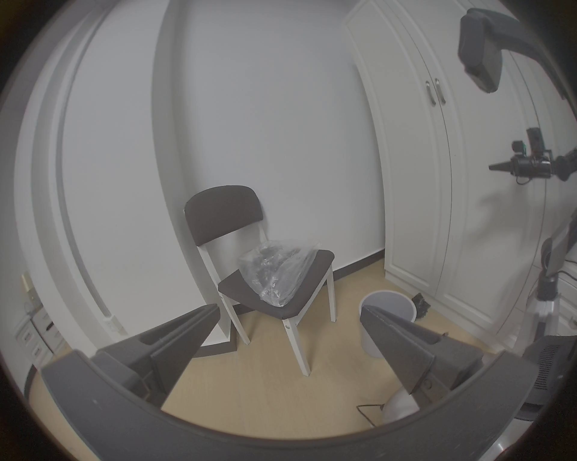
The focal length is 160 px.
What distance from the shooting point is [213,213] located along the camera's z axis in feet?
1.910

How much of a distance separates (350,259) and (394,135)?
0.867m

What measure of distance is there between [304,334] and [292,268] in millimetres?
498

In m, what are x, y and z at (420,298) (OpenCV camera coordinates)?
(0.633, 0.324, 0.561)

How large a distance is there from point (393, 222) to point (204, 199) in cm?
97.9

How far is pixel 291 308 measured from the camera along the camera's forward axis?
39.2cm

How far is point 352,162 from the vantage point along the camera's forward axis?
945 millimetres

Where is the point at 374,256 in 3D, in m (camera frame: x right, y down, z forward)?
(0.730, 0.216, 1.197)

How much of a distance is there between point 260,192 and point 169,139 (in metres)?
0.534

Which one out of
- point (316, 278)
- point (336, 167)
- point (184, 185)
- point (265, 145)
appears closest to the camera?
point (316, 278)

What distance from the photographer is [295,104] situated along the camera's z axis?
0.757 meters

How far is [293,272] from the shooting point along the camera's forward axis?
486 millimetres

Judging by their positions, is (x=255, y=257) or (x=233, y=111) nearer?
(x=255, y=257)

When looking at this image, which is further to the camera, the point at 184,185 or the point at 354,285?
the point at 354,285

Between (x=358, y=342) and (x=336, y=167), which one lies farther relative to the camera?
(x=336, y=167)

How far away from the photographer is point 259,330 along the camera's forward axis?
81.2 cm

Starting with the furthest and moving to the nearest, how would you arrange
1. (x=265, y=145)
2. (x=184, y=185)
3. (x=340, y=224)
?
(x=340, y=224) → (x=265, y=145) → (x=184, y=185)

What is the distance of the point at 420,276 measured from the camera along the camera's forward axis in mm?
676

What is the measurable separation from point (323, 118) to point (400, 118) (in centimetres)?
45.4

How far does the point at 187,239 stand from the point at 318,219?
73.3 centimetres

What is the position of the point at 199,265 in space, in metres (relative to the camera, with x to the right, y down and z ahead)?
(-0.404, 0.159, 0.641)

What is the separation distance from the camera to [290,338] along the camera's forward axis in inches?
16.87

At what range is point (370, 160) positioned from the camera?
3.217ft
